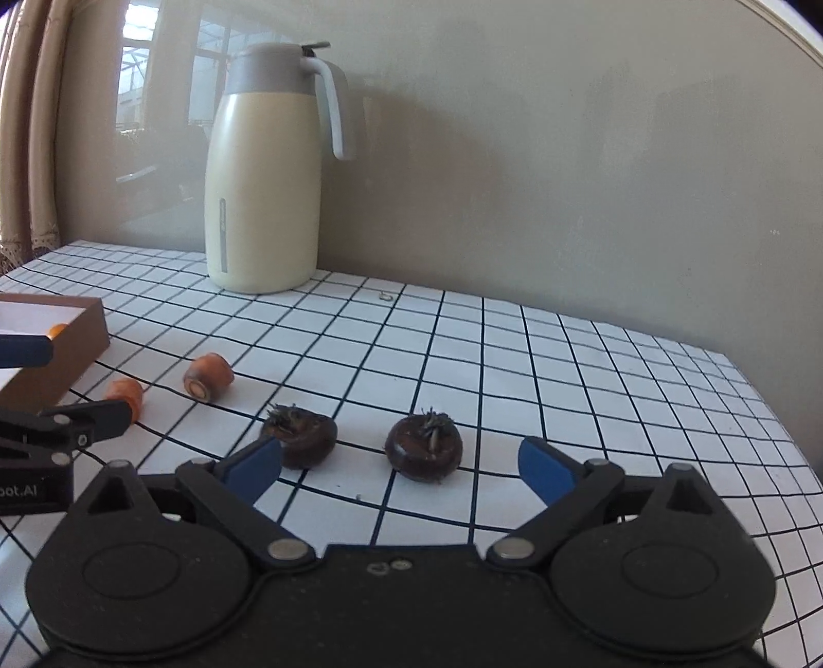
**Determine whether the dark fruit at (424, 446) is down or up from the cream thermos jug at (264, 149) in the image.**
Down.

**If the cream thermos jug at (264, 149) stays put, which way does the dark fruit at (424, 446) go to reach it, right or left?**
Left.

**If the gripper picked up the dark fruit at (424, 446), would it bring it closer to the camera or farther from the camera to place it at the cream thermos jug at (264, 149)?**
Farther.

